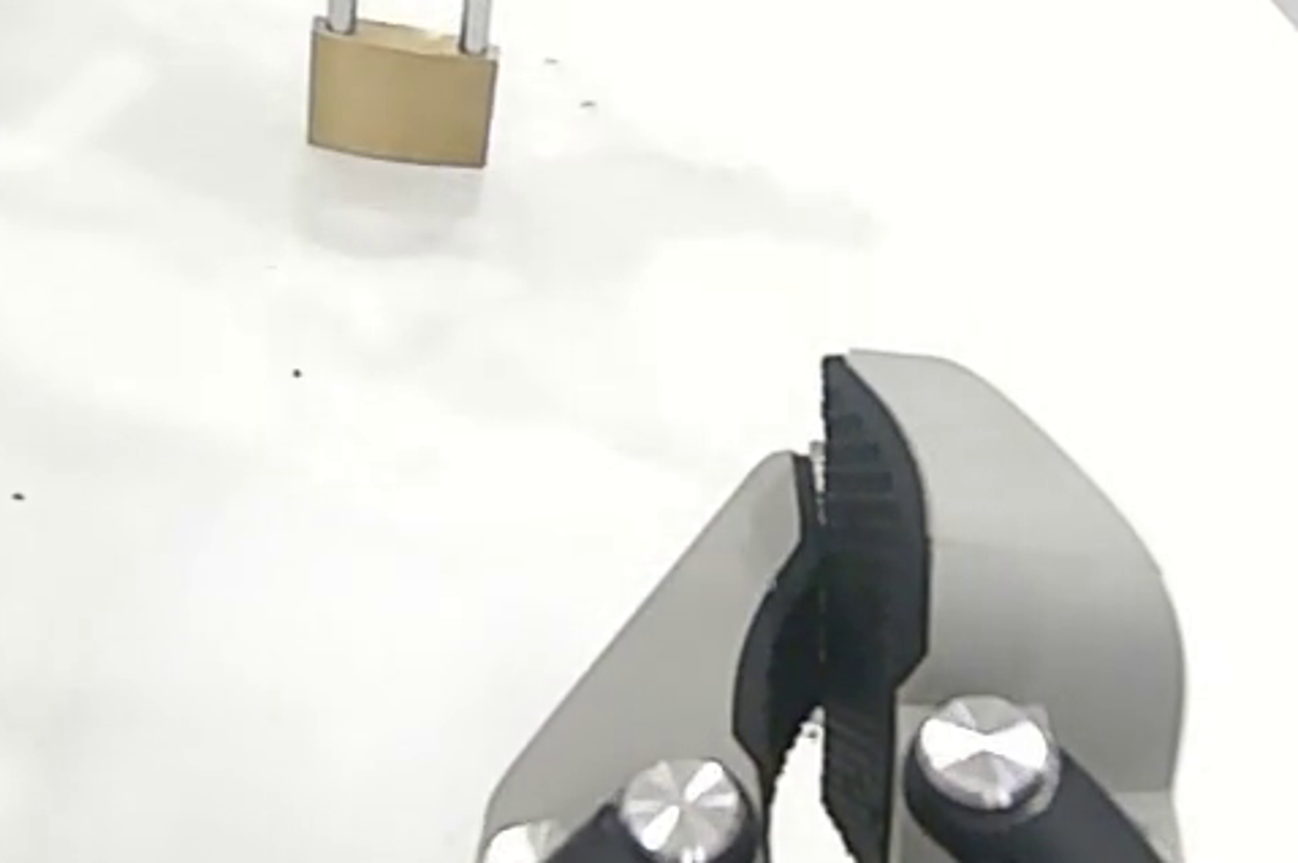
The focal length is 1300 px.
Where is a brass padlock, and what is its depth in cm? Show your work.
Location: (386, 96)
Endpoints: (313, 29), (492, 44)
Span in pixels = sqrt((492 - 313)^2 + (44 - 29)^2) = 180 px
Real span ≈ 4.3 cm
Distance = focal length * real span / span in pixels = 1300 * 4.3 / 180 = 31.1 cm
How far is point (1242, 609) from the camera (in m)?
0.30
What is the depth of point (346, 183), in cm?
32.2
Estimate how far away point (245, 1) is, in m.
0.37
